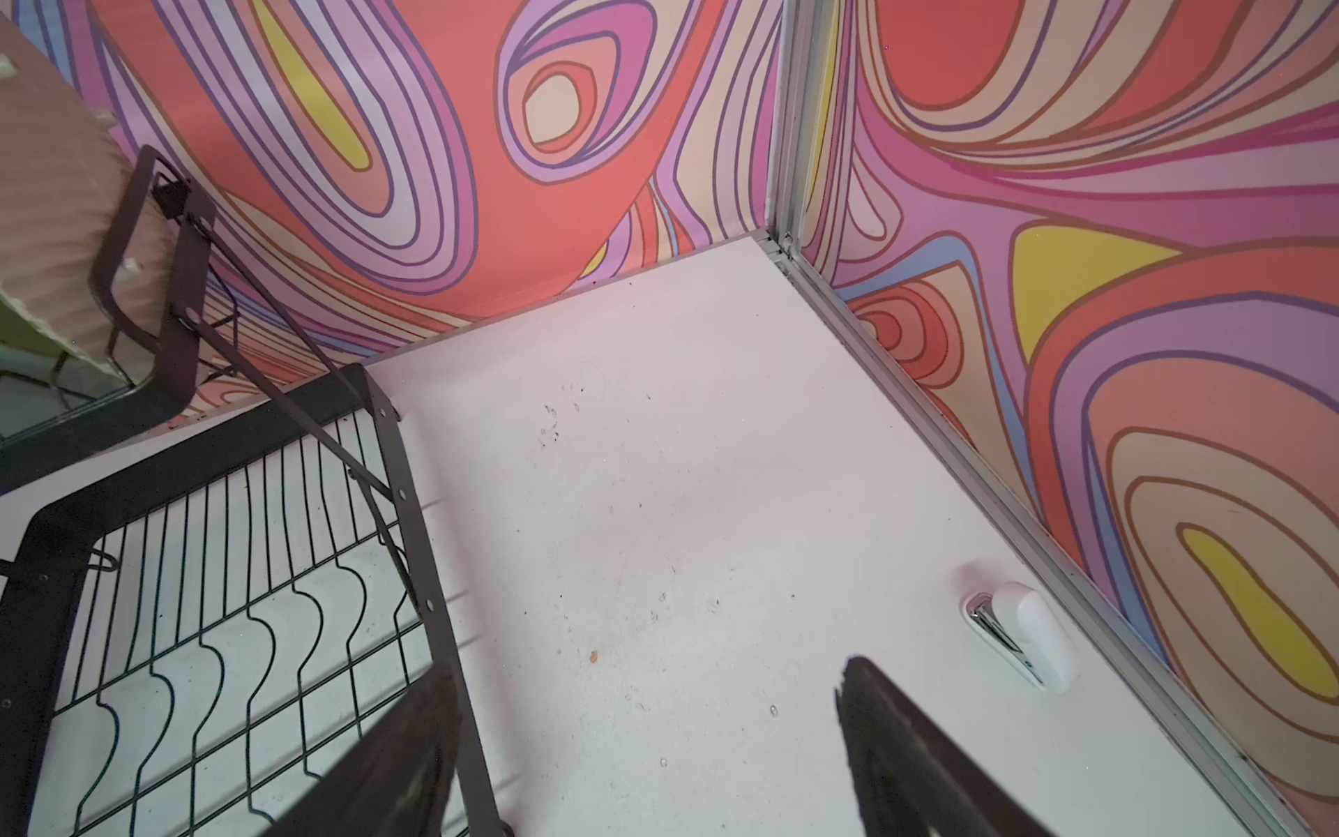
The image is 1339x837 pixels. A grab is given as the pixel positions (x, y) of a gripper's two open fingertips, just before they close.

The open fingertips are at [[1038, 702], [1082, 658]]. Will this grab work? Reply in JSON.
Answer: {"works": true}

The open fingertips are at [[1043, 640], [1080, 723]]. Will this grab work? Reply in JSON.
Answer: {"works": false, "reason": "finger_hits_object"}

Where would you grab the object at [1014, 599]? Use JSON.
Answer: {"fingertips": [[967, 591], [1089, 693]]}

